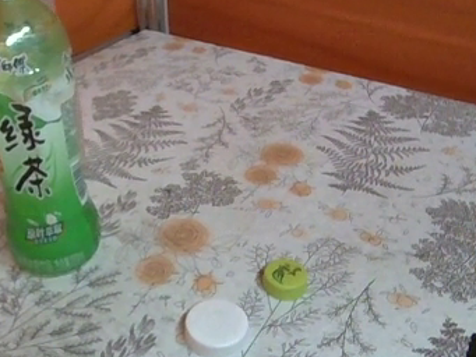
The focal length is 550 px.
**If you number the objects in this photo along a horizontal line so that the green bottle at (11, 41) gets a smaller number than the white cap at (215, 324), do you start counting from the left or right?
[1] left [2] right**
1

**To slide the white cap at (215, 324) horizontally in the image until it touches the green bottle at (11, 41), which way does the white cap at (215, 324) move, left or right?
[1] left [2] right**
1

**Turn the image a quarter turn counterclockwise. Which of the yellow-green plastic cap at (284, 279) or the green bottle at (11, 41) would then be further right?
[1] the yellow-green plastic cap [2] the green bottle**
1

